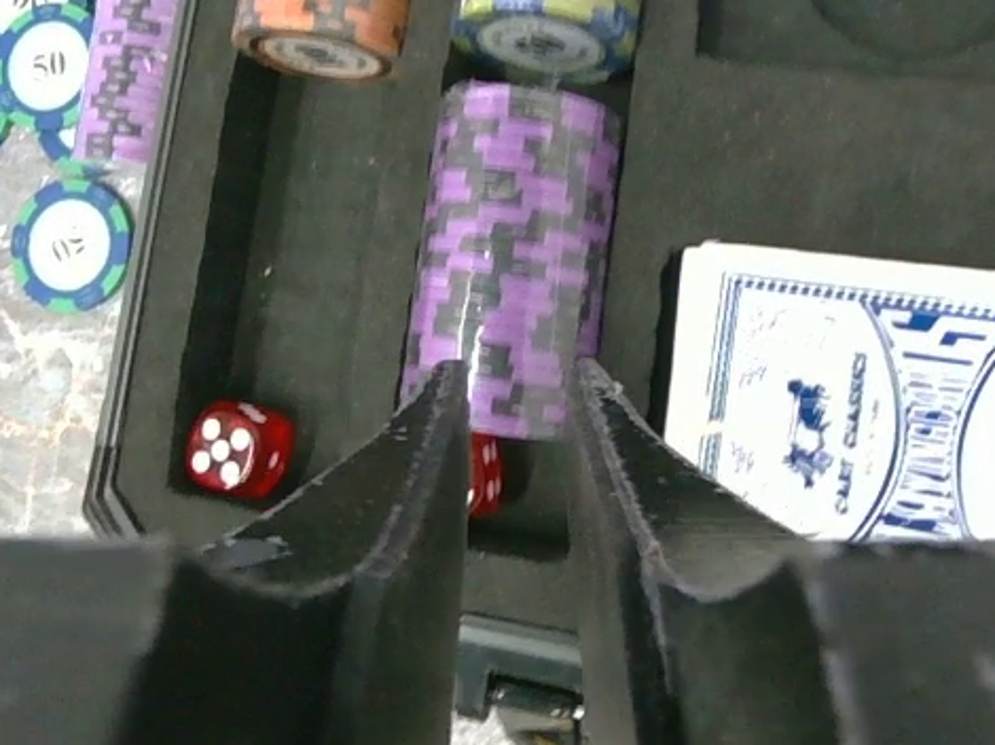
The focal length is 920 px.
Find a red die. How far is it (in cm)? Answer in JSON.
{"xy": [242, 439], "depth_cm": 20.3}
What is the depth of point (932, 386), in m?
0.164
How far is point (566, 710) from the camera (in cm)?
18.8
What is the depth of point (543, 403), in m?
0.178
